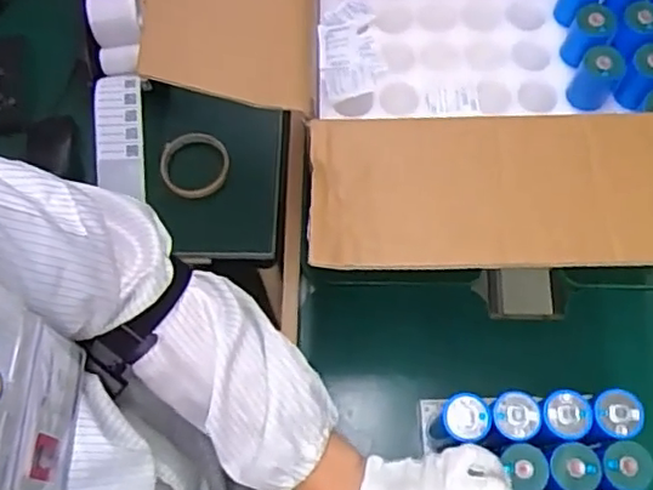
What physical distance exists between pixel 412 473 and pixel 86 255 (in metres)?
0.287

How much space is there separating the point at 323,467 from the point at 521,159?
289 millimetres

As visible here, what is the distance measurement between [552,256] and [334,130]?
0.664 ft

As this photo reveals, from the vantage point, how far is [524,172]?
543 millimetres

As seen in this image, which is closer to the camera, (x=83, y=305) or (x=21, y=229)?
(x=21, y=229)

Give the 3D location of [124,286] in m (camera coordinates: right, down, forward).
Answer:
(-0.137, 0.028, 0.462)

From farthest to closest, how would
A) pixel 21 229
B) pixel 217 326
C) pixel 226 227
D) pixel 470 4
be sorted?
pixel 226 227 → pixel 470 4 → pixel 217 326 → pixel 21 229

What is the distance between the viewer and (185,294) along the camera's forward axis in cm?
49.6

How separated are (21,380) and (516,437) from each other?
384mm

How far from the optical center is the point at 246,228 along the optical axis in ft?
3.139

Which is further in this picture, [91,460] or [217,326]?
[217,326]

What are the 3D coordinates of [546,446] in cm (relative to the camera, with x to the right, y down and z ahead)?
(18.1, 16.6, 55.8)

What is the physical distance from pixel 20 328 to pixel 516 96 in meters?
0.541

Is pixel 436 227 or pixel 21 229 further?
pixel 436 227

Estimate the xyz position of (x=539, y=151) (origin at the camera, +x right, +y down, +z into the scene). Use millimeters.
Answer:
(173, -76, 552)

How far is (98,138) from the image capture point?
86.3 centimetres

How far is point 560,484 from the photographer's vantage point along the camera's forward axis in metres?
0.547

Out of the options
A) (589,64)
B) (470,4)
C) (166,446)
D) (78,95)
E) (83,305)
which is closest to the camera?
(83,305)

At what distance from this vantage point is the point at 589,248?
1.651ft

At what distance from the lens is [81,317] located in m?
0.431

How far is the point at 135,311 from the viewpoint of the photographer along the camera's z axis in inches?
18.75

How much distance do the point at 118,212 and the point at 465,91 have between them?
1.311 feet

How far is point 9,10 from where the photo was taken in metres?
0.970
